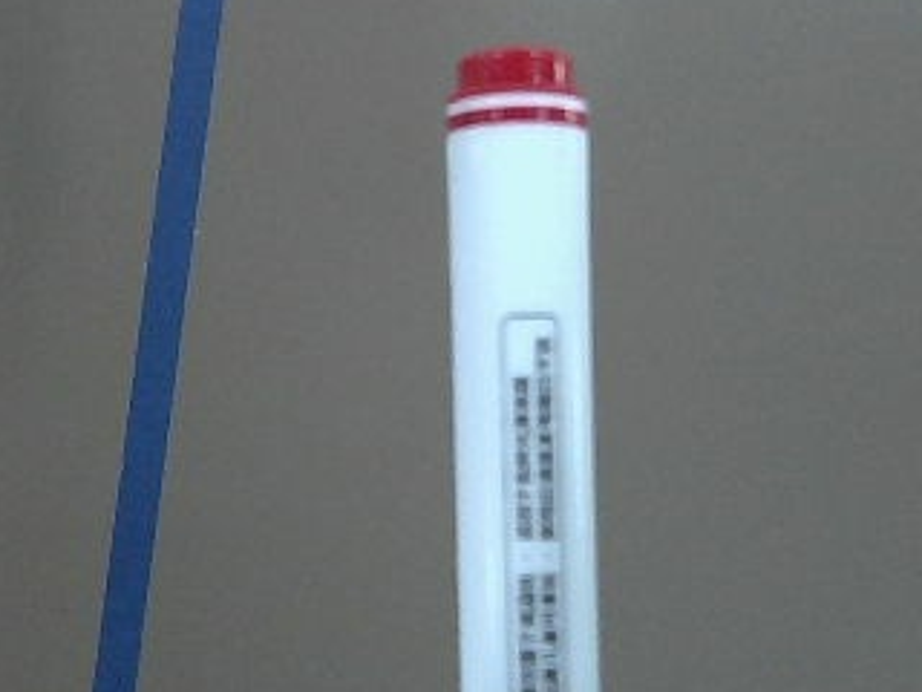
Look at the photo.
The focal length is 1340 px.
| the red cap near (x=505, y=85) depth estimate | 14 centimeters |
